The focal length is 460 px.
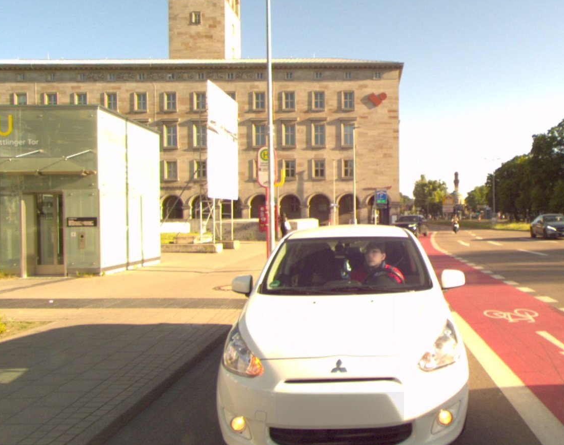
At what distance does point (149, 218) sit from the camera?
1515 cm

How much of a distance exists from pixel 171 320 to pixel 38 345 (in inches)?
66.3

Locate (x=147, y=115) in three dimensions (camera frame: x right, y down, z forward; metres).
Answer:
(-15.14, -12.91, 60.11)

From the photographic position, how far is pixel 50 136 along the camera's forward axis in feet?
41.6

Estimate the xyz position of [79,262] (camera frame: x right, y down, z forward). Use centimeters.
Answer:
(-473, 97, 1267)

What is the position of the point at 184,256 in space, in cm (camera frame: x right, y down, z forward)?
(-353, 131, 1944)

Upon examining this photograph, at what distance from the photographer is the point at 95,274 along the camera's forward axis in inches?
495

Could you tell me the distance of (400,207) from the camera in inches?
2138

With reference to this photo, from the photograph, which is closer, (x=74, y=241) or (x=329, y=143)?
(x=74, y=241)

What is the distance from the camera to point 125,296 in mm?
10119

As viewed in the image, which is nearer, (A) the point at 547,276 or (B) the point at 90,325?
(B) the point at 90,325

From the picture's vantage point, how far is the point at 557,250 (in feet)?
56.1

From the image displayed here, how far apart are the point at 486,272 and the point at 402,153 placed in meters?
44.0

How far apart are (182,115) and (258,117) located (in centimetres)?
933

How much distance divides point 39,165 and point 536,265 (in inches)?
527

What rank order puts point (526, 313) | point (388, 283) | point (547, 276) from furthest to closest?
1. point (547, 276)
2. point (526, 313)
3. point (388, 283)

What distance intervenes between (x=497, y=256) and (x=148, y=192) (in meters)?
12.0

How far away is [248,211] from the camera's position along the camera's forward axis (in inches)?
2282

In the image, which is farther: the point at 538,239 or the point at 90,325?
the point at 538,239

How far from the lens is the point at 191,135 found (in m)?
59.1

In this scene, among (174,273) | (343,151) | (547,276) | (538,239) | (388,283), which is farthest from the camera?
(343,151)

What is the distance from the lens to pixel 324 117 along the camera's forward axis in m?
55.7

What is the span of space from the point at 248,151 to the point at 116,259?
45.4 metres
